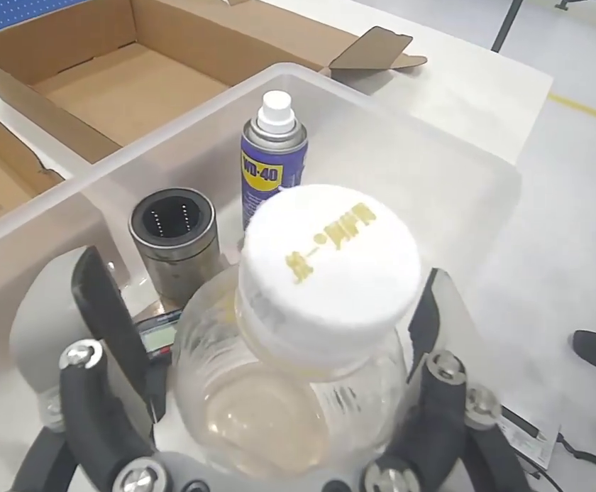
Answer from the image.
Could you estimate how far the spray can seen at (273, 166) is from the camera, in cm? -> 21.7 cm.
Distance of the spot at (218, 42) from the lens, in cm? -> 40.2 cm.
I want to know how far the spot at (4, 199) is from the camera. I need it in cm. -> 27.3 cm.
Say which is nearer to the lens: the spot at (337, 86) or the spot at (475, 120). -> The spot at (337, 86).
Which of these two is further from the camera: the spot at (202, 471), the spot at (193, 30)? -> The spot at (193, 30).
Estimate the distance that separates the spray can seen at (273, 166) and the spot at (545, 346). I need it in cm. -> 126.5 cm.
